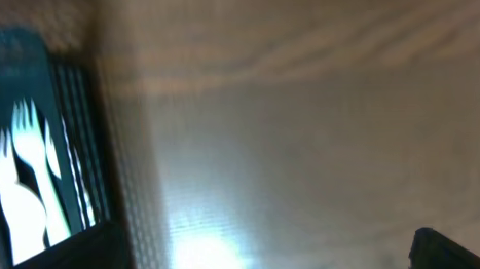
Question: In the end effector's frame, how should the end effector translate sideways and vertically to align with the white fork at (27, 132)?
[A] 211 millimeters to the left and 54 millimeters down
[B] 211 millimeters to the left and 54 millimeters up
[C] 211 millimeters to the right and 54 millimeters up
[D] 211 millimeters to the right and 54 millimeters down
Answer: A

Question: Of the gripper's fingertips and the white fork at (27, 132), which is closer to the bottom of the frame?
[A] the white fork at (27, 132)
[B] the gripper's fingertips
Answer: B

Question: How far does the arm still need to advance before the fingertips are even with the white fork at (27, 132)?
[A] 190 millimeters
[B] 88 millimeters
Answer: A

